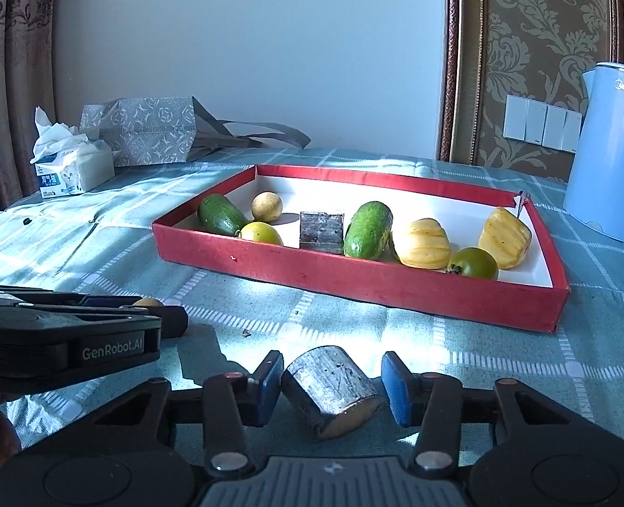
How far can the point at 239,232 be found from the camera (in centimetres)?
27.7

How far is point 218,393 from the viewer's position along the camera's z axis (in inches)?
3.23

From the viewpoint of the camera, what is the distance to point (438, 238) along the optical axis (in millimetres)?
258

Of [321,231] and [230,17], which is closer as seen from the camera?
[321,231]

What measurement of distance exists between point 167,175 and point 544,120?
0.699 meters

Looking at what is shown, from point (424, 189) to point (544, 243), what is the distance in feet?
0.495

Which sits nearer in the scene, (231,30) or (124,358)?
(124,358)

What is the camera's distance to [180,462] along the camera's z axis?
52 mm

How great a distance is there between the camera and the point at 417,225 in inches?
10.55

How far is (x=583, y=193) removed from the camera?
1.166 ft

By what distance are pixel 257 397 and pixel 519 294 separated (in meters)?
0.162

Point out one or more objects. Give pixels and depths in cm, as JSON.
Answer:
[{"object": "red tray", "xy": [382, 287], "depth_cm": 21.4}]

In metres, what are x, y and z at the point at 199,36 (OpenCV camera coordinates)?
(-0.290, -0.551, 0.728)

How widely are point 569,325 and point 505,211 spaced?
0.103 meters

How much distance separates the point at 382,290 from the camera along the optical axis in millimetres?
215

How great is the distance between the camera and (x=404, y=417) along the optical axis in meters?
0.091

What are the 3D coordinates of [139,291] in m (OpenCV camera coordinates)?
(-0.132, 0.027, 0.243)
